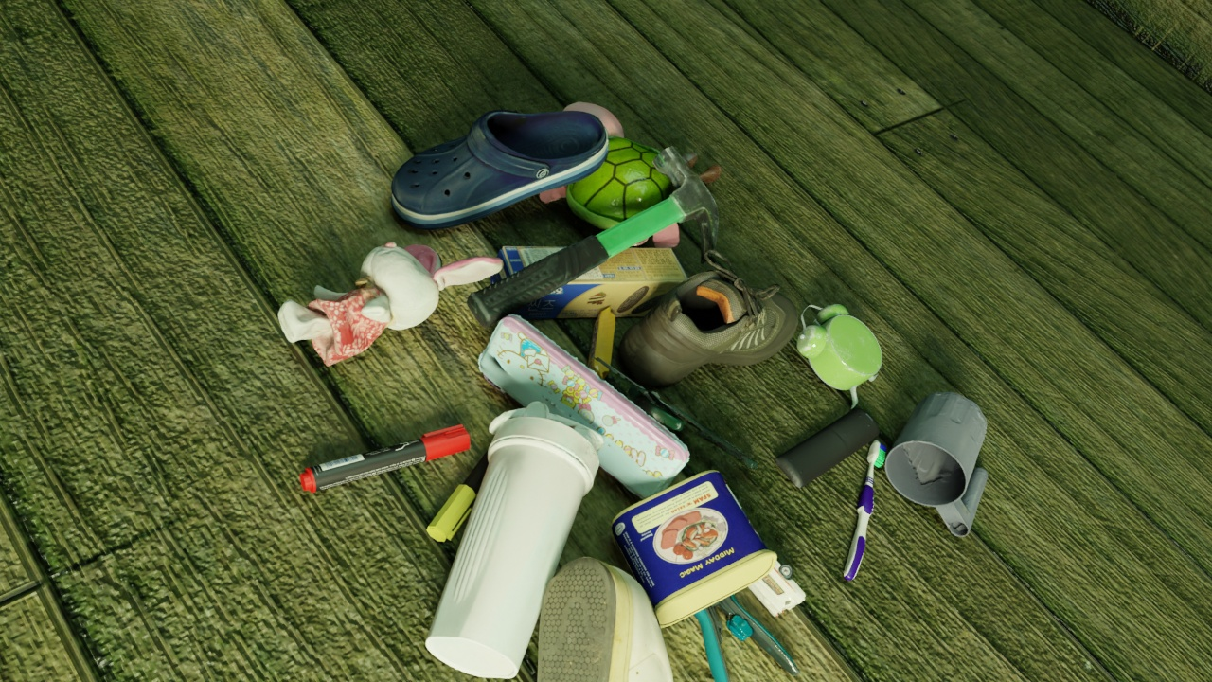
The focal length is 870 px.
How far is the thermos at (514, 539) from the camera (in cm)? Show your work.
Edges: (545, 405), (465, 674)
True span parallel to the image plane ≈ 22.7 cm
Span in pixels = √((545 - 465)² + (674 - 405)²) = 281 px
Depth = focal length × true span / span in pixels = 870 × 22.7 / 281 = 70.3 cm
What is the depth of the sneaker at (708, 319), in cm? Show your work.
Edges: (637, 381), (742, 280)
True span parallel to the image plane ≈ 15.5 cm
Span in pixels = √((742 - 637)² + (381 - 280)²) = 146 px
Depth = focal length × true span / span in pixels = 870 × 15.5 / 146 = 92.4 cm
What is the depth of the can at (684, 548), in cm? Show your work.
Edges: (635, 577), (747, 516)
True span parallel to the image plane ≈ 11.0 cm
Span in pixels = √((747 - 635)² + (577 - 516)²) = 128 px
Depth = focal length × true span / span in pixels = 870 × 11.0 / 128 = 74.8 cm
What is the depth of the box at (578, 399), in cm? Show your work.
Edges: (491, 332), (675, 477)
True span parallel to the image plane ≈ 21.9 cm
Span in pixels = √((675 - 491)² + (477 - 332)²) = 234 px
Depth = focal length × true span / span in pixels = 870 × 21.9 / 234 = 81.4 cm
